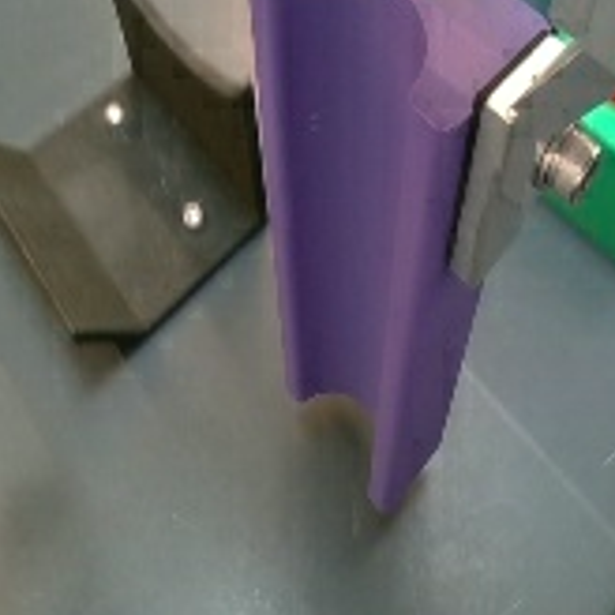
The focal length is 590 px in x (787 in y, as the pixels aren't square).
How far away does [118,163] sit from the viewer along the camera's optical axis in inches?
12.81

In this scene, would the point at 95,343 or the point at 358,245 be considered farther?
the point at 95,343

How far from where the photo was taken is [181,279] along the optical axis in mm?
294

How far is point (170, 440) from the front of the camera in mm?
269

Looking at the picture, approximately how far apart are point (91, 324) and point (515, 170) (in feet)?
0.660

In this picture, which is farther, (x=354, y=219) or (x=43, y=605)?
(x=43, y=605)

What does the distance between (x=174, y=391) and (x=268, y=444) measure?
0.048 meters

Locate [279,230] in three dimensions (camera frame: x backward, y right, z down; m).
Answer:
(-0.182, -0.008, -0.018)

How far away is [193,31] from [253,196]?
13.0cm

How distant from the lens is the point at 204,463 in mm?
264

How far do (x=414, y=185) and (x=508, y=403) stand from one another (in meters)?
0.170

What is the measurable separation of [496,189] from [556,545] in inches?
6.64

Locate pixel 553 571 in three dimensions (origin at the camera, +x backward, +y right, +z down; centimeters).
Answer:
(-23.9, 10.1, 8.1)

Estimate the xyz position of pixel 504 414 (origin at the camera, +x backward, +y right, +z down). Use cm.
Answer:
(-26.7, 9.0, 3.7)

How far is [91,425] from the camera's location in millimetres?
273

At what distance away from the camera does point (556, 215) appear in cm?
30.9

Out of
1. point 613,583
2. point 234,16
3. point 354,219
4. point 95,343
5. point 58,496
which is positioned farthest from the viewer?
point 234,16

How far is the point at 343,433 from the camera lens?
10.50 inches

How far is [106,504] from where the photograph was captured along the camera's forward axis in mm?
258

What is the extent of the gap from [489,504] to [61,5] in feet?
1.162

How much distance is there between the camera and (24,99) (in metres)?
0.358

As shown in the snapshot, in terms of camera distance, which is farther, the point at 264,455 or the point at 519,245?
the point at 519,245

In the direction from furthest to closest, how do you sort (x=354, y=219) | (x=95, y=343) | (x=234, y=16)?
(x=234, y=16)
(x=95, y=343)
(x=354, y=219)
